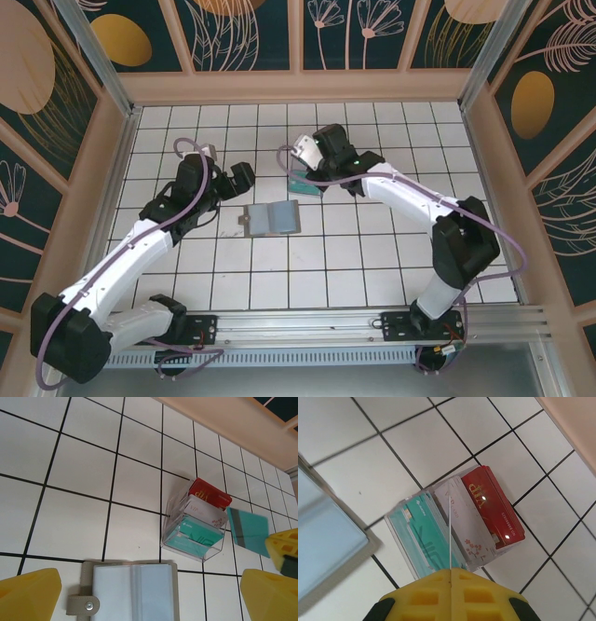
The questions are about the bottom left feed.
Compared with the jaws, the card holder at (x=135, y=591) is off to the left.
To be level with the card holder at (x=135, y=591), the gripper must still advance 12.1 centimetres.
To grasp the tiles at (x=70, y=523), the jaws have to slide left.
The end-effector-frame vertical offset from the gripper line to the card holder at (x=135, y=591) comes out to 15.7 centimetres down.
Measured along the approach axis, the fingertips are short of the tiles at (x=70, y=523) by 15.9 centimetres.
